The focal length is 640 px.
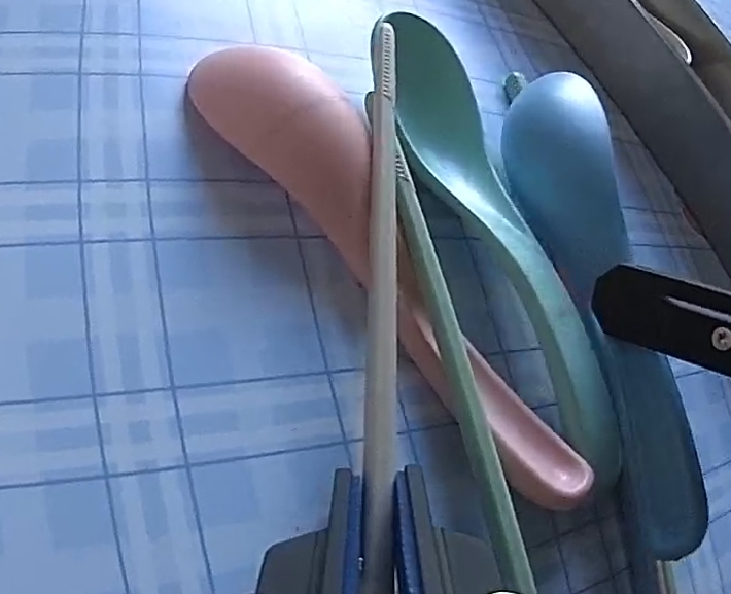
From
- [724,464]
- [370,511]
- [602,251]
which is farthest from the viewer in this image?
[724,464]

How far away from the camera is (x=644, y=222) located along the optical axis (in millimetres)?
226

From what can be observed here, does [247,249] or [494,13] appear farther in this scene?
[494,13]

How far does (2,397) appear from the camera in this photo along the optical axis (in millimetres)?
106

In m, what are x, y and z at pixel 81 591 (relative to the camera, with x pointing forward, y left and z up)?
(0.097, 0.051, -0.052)

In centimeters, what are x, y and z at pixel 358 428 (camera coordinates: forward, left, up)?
(13.7, 0.1, -2.9)

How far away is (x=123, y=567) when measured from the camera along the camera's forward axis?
10.3 cm

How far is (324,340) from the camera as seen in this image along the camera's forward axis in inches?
5.63

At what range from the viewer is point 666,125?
0.788 ft

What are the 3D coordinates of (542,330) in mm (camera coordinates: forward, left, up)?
(151, -43, -8)

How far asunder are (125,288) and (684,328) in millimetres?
123

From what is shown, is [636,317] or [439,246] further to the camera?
[439,246]

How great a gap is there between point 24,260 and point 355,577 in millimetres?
91

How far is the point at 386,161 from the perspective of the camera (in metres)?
0.15

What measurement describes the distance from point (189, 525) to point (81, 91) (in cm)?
10.7

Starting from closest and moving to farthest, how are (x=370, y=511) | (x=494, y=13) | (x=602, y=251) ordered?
(x=370, y=511)
(x=602, y=251)
(x=494, y=13)

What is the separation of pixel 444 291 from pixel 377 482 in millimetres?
49

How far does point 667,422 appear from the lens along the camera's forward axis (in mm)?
142

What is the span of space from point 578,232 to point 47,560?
14.9 cm

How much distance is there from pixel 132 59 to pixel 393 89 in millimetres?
70

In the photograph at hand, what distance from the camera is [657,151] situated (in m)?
0.25

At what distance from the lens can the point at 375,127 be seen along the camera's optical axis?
15.5 cm
